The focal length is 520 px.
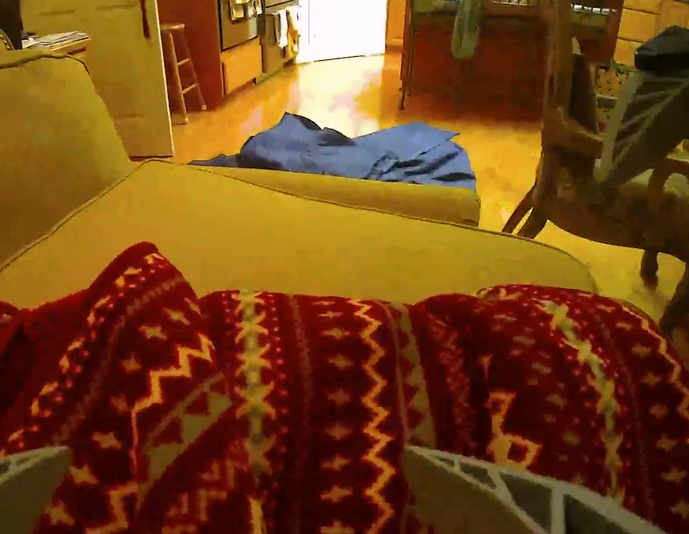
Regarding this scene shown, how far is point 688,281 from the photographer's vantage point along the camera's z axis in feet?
4.992

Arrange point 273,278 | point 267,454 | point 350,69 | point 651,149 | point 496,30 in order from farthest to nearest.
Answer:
point 350,69 → point 496,30 → point 273,278 → point 267,454 → point 651,149

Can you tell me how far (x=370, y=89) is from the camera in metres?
4.166

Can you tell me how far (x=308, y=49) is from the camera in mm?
5151

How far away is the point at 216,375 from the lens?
206mm

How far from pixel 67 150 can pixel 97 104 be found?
16.5 cm

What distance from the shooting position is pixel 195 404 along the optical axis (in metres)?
0.184

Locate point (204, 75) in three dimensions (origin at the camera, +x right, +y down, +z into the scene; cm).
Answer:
(-92.2, -133.8, 346.8)

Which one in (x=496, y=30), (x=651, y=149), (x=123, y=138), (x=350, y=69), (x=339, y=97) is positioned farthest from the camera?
(x=350, y=69)

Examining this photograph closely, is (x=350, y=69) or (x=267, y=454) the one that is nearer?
(x=267, y=454)

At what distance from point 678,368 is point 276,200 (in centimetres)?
54.3

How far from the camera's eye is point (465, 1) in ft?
10.839

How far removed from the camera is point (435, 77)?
3.815 metres

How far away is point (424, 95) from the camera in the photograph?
3912 millimetres

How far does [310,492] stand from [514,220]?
186.1 cm

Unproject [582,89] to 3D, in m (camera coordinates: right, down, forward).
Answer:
(0.627, -0.461, 1.402)

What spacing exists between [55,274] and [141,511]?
42.3 centimetres

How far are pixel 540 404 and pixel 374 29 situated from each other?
5.689 metres

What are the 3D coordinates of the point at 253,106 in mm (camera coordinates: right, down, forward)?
(-615, -1158, 3669)

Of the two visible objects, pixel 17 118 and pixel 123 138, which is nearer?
pixel 17 118

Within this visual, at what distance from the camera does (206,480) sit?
164 millimetres

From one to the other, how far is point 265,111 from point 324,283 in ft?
10.729

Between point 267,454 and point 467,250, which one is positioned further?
point 467,250
